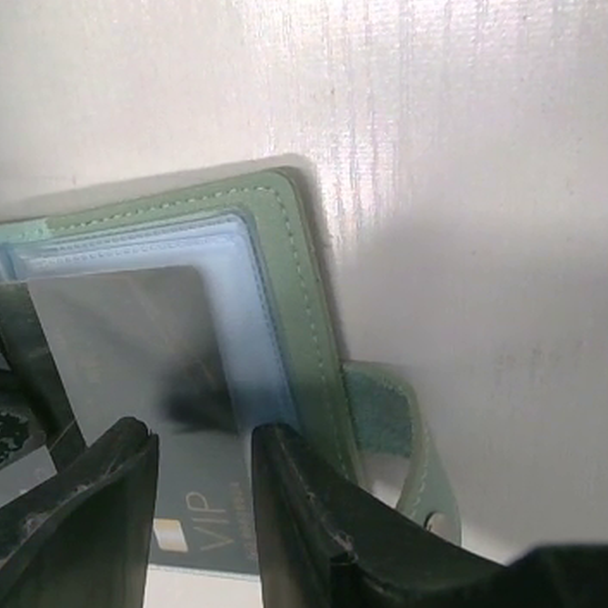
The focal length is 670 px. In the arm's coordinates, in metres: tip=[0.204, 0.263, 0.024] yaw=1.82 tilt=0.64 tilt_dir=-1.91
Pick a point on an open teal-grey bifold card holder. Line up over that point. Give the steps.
Open teal-grey bifold card holder: at (290, 267)
Going straight down, the gripper lands at: (231, 422)
Gap right in the picture ≈ 0.010 m
Gap up in the picture ≈ 0.039 m
Picture right, in the arm's axes = (cos(yaw), sin(yaw)) = (cos(1.82), sin(1.82)) = (-0.247, 0.969)
Picture up, in the arm's axes = (-sin(yaw), cos(yaw)) = (-0.969, -0.247)
Move = gap right * picture right + gap up * picture up = 0.010 * (-0.247, 0.969) + 0.039 * (-0.969, -0.247) = (-0.040, 0.000) m
Target = tip + move = (0.204, 0.263) + (-0.040, 0.000) = (0.164, 0.263) m
Length of the move = sqrt((-0.040)^2 + 0.000^2) = 0.040 m
Lined up before moving (within 0.02 m)? 0.040 >= 0.02, so no
